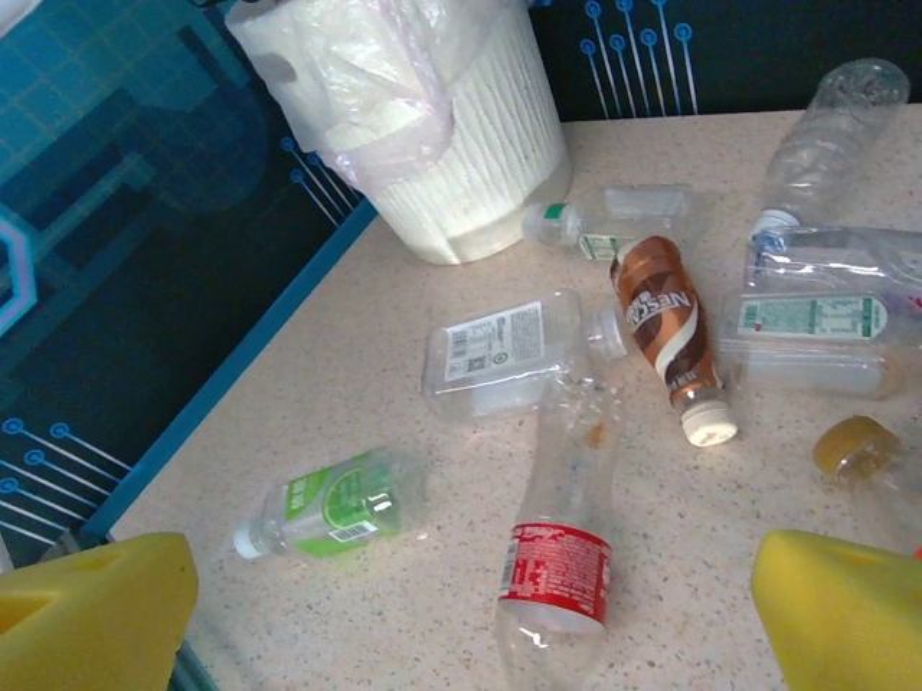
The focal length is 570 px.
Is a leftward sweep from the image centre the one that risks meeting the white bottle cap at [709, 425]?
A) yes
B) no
B)
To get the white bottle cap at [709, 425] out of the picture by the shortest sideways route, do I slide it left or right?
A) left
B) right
B)
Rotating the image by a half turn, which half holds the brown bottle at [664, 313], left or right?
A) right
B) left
B)
